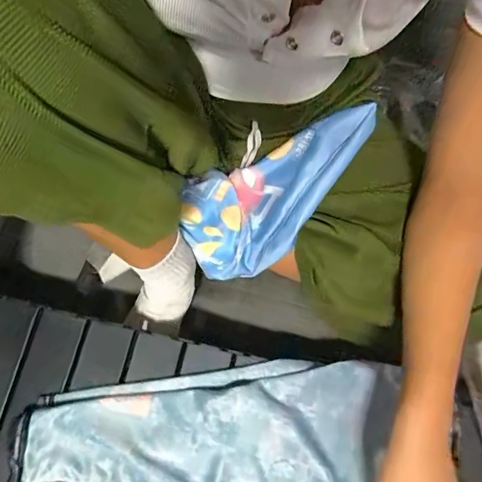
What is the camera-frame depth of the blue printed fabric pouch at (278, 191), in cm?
48.7
